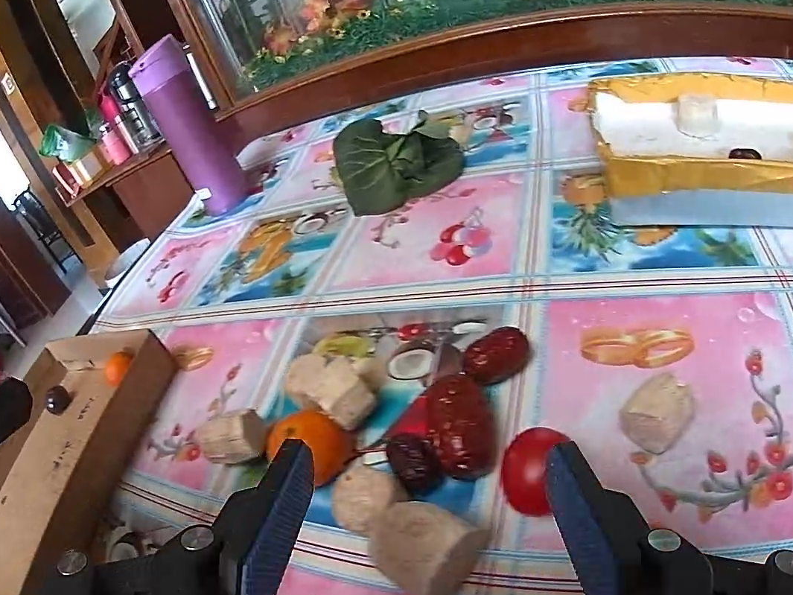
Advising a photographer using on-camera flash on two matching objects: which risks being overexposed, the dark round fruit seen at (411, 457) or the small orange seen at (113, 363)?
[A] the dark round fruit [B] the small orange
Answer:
A
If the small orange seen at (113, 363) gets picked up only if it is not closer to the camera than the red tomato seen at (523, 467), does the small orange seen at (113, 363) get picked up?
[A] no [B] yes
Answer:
B
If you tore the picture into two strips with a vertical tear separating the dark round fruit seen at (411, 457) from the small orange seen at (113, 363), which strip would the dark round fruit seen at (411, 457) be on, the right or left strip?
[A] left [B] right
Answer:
B
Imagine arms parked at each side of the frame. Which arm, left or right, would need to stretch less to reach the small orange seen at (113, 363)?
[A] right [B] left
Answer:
B
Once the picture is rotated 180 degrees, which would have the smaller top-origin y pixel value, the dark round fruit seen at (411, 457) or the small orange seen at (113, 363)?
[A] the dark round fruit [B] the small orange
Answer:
A
